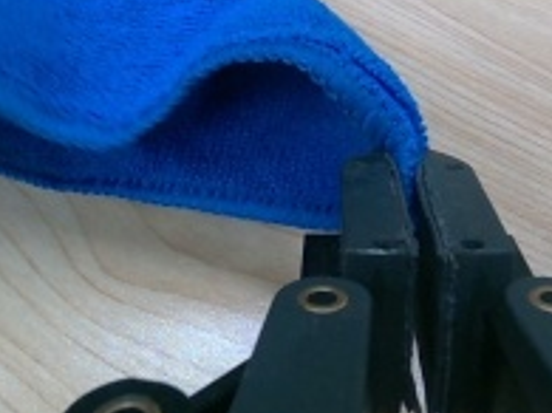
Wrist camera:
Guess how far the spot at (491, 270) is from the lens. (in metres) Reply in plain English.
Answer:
It's about 0.075 metres away.
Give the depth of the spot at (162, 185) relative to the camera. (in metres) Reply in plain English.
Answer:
It's about 0.159 metres away.
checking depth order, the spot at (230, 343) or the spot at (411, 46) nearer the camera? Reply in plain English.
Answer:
The spot at (230, 343) is closer.
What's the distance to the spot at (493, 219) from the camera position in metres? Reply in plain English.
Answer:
0.082 metres from the camera.
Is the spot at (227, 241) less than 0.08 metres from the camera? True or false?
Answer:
false
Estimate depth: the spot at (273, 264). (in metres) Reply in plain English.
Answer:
Looks like 0.155 metres.
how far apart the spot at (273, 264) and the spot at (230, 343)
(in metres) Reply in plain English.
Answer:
Roughly 0.021 metres in a straight line.
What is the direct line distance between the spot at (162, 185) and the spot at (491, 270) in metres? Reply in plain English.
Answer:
I'd say 0.101 metres.
